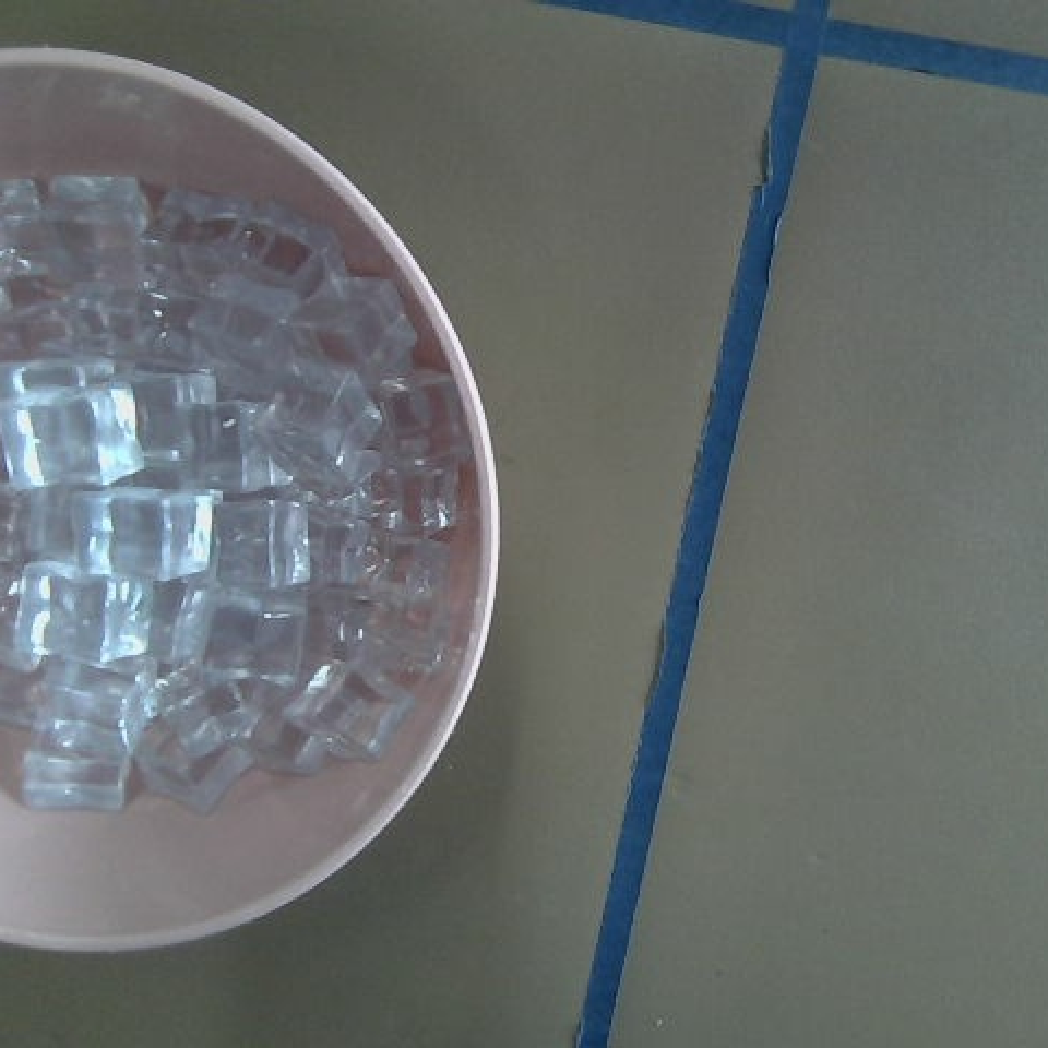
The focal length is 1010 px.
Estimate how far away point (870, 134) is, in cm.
29.5
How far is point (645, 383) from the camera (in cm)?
30.8
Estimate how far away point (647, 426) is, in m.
0.309
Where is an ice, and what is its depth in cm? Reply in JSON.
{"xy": [147, 533], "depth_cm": 26.3}
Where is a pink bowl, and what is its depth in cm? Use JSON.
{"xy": [147, 874], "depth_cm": 26.2}
